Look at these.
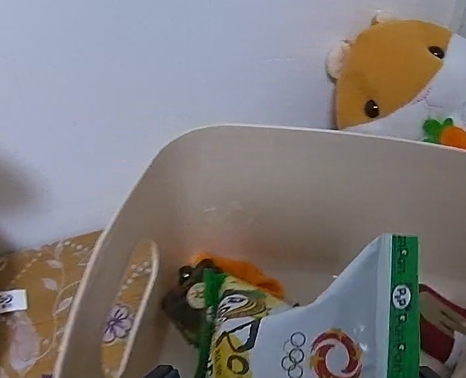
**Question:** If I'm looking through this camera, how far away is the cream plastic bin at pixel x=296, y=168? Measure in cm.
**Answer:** 29.5

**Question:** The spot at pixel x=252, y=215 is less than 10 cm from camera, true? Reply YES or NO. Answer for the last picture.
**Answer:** NO.

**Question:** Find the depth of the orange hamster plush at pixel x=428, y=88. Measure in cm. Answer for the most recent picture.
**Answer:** 29.1

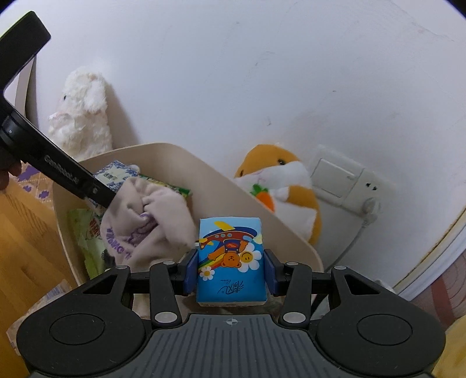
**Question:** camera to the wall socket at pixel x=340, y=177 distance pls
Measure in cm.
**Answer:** 32.9

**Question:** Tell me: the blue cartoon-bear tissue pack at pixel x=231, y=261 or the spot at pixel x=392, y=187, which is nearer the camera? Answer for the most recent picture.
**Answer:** blue cartoon-bear tissue pack at pixel x=231, y=261

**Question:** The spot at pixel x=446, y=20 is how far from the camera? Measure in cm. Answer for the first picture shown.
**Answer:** 35.3

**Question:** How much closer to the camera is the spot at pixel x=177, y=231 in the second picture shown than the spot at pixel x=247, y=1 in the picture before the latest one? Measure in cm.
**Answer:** 12.6

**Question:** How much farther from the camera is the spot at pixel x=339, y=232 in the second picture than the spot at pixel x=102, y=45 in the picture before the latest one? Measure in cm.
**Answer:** 8.7

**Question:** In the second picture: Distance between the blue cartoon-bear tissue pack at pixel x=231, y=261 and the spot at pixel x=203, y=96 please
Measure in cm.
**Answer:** 29.6

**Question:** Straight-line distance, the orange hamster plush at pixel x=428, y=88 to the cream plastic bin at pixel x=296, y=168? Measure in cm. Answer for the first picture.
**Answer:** 10.0

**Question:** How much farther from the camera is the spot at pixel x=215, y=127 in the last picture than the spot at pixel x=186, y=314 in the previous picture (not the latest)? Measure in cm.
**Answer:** 7.0

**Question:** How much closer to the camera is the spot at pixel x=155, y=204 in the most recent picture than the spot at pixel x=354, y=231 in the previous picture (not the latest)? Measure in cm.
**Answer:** 13.4

